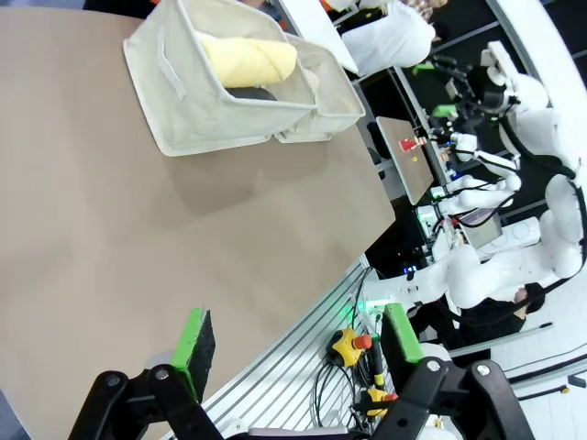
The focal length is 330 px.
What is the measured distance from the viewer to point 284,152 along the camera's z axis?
2.287 feet

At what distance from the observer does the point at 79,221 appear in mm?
309

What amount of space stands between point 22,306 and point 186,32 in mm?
362

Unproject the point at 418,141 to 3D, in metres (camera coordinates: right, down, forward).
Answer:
(0.940, -0.626, 2.306)

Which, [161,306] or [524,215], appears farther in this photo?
[524,215]

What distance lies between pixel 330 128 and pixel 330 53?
24.4 cm

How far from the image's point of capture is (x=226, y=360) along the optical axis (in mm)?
407

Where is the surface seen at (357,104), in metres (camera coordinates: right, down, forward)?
(0.172, -0.322, 0.836)

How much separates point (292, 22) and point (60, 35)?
3.231 ft

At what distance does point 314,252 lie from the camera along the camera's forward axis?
26.04 inches

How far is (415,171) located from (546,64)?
235.1cm

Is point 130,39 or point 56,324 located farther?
point 130,39

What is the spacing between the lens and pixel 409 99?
3.655m

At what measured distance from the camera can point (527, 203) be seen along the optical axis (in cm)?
338.2

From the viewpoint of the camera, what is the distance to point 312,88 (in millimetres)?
591

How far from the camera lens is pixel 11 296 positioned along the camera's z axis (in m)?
0.224

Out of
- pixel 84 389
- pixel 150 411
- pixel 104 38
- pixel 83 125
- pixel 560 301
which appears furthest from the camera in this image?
pixel 560 301

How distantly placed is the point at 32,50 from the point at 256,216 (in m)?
0.440

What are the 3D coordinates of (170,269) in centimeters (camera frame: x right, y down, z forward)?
(-15.1, 5.5, 38.8)

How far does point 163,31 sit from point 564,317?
3.596 metres

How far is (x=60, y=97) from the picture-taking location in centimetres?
31.9

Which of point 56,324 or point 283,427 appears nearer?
point 56,324

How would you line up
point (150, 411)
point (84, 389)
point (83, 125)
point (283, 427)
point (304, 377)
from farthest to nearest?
point (304, 377) > point (283, 427) > point (83, 125) > point (84, 389) > point (150, 411)
